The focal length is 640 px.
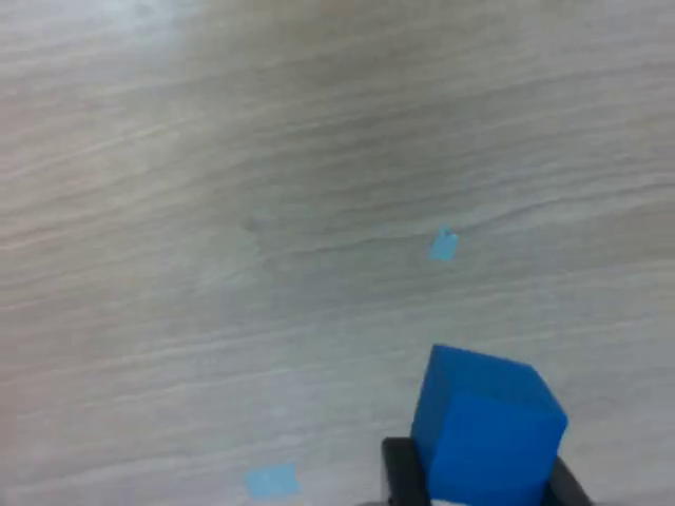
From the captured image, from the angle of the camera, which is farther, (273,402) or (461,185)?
(273,402)

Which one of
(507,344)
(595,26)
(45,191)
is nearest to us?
(595,26)

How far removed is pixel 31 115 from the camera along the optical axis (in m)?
0.271

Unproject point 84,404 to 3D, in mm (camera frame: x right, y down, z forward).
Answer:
(-125, 74, 324)

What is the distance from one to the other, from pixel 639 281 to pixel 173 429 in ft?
0.780

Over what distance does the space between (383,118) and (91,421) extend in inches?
8.23

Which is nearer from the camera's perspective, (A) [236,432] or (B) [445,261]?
(B) [445,261]

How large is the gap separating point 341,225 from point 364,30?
3.27 inches

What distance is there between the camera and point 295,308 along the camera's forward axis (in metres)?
0.305

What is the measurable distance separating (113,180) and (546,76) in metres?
0.188

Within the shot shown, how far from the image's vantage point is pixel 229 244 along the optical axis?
293 mm

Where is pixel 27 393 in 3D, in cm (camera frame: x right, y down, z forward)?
(-15.2, 6.9, 32.2)

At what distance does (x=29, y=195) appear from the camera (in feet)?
0.932

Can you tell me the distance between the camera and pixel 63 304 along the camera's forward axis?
0.304 metres

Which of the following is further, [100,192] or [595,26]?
[100,192]

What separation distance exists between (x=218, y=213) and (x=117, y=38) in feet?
0.267

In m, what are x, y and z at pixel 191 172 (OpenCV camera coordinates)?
(-0.063, -0.036, 0.281)

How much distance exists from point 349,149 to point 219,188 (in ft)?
0.195

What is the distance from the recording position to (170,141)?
0.904 ft

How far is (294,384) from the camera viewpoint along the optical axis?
321 millimetres

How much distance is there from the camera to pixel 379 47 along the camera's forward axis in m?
0.262

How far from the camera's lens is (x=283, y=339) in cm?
31.2

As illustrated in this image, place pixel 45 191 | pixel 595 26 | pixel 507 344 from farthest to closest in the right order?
1. pixel 507 344
2. pixel 45 191
3. pixel 595 26
